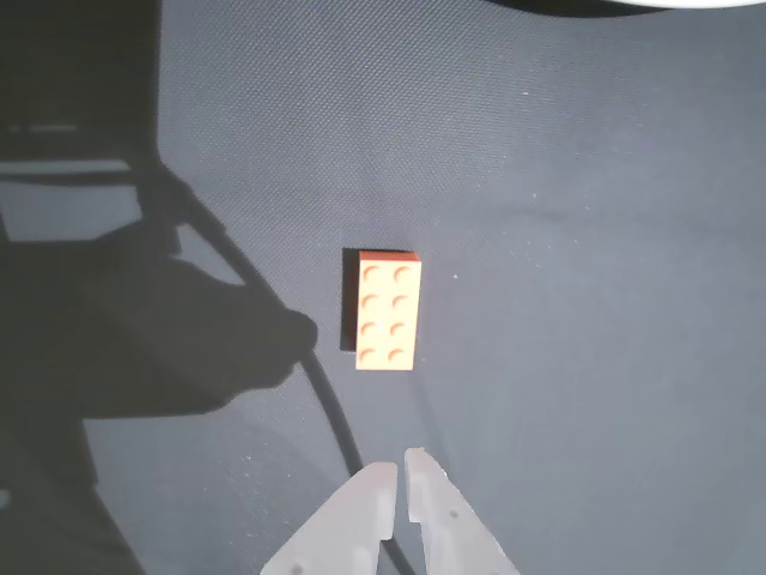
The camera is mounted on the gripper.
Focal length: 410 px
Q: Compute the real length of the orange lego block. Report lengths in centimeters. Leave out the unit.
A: 3.2
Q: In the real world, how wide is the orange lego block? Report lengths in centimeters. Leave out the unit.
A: 1.6
